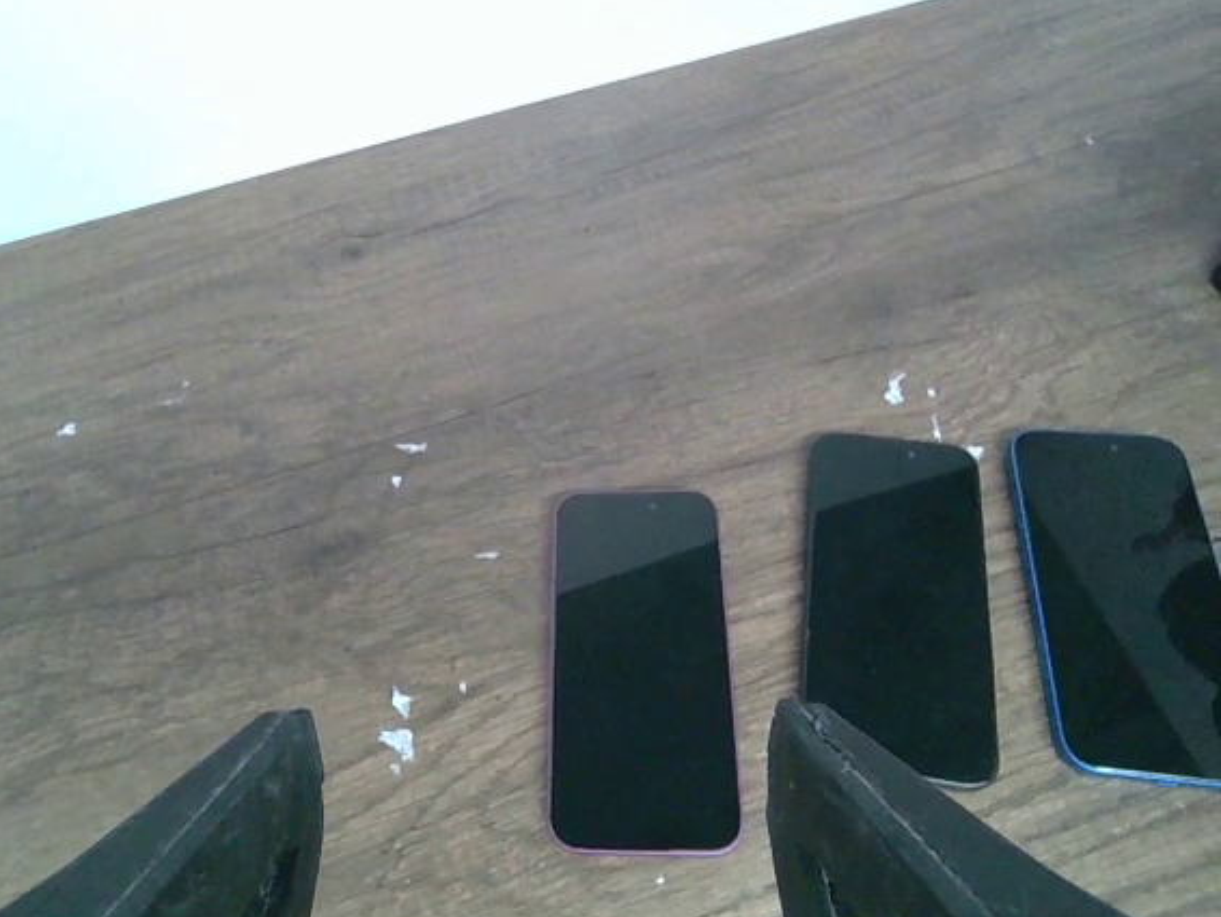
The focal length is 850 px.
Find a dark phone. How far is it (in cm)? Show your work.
Pixel: (1114, 529)
Edges: (1100, 435), (1156, 778)
Span in pixels = sqrt((1156 - 1100)^2 + (778 - 435)^2) = 348 px
Physical span: about 14.4 cm
Depth = focal length * physical span / span in pixels = 850 * 14.4 / 348 = 35.2 cm
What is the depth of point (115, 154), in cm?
50.0
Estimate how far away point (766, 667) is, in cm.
33.8
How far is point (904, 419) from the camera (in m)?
0.395
